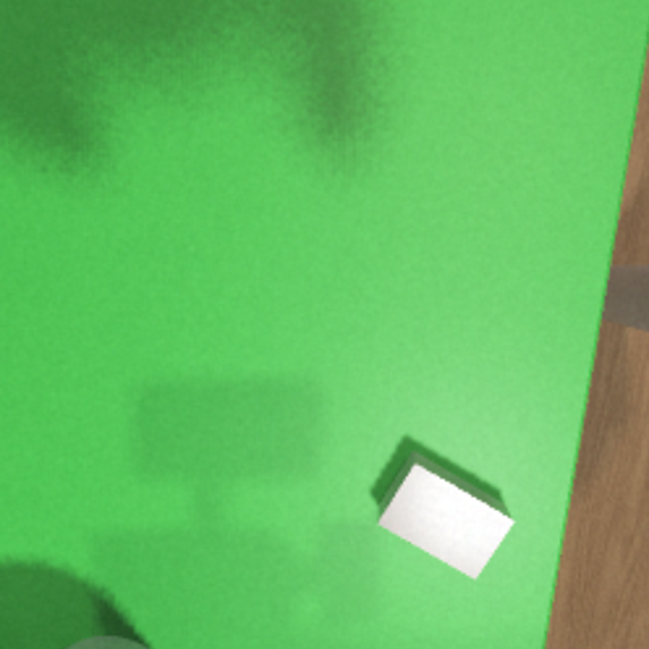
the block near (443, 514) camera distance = 29.1 centimeters
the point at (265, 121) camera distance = 30.5 centimeters
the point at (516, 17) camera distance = 29.4 centimeters
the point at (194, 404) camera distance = 31.8 centimeters
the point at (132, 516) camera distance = 32.5 centimeters
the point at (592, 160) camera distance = 29.5 centimeters
